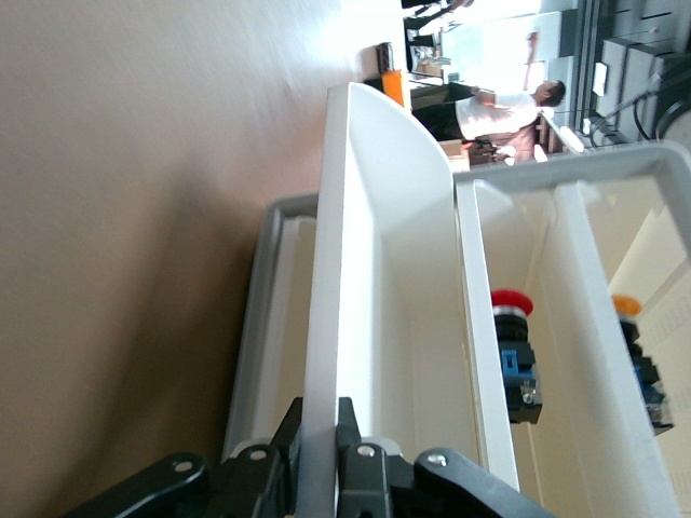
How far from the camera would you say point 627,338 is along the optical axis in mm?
250

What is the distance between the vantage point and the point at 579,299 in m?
0.25

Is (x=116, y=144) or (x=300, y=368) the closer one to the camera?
(x=116, y=144)

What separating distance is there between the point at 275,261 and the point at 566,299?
0.20 m

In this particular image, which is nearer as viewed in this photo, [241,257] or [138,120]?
[138,120]

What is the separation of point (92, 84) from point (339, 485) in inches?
7.16

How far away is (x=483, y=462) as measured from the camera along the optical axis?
0.20 meters

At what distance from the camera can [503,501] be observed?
9.4 centimetres

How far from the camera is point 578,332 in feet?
0.81

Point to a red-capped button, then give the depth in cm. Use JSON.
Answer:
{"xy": [513, 300], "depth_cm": 27.5}

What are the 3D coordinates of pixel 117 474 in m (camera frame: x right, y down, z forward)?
(-0.099, 0.090, 0.176)

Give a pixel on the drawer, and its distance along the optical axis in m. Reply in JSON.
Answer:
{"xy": [377, 269], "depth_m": 0.288}

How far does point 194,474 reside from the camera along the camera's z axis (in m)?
0.11

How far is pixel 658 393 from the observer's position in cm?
22.6

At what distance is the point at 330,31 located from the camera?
1.744ft

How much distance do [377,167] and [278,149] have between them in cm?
12.4

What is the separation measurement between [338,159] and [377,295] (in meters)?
0.11

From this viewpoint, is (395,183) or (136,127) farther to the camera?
(395,183)

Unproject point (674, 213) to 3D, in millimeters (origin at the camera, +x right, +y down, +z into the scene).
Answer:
(205, -32, 261)
